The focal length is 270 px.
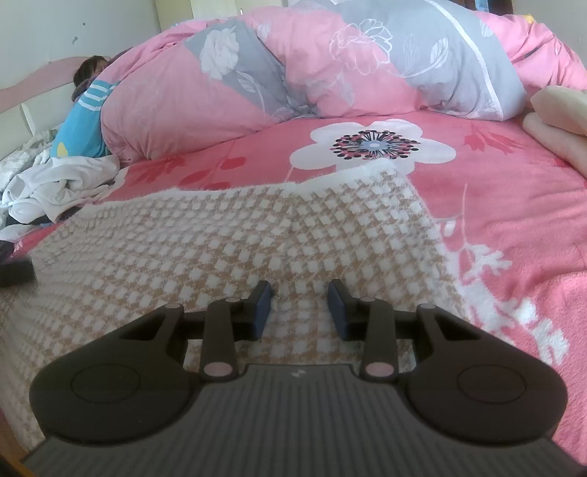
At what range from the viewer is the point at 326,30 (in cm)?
40.5

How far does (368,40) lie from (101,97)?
59.4 cm

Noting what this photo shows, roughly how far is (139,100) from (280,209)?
0.503m

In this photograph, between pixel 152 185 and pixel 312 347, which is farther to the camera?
pixel 152 185

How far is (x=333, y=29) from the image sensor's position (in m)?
0.402

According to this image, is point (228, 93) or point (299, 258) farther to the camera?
point (228, 93)

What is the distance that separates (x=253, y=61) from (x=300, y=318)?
511 millimetres

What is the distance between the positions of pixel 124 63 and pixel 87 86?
2.673 feet

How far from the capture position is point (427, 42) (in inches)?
14.22

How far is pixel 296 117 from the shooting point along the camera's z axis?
1.878 ft

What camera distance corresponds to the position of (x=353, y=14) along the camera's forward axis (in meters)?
0.401

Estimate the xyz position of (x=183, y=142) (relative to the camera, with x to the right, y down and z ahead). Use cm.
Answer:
(-23.8, -17.8, 51.1)

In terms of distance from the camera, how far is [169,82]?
1.521ft

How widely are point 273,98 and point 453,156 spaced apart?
371mm

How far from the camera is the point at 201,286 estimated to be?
5.43 inches

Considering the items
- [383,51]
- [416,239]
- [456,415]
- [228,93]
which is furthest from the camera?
[228,93]

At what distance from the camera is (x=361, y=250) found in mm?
144

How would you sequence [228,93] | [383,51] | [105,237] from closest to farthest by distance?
[105,237] → [383,51] → [228,93]

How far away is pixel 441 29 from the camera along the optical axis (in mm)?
343

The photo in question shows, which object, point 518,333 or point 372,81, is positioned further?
point 372,81

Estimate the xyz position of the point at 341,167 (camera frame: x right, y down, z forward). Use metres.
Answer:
(0.055, -0.081, 0.353)

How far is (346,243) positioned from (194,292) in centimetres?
8.7

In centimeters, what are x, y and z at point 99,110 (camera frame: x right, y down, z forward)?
(-46.8, -27.7, 47.3)
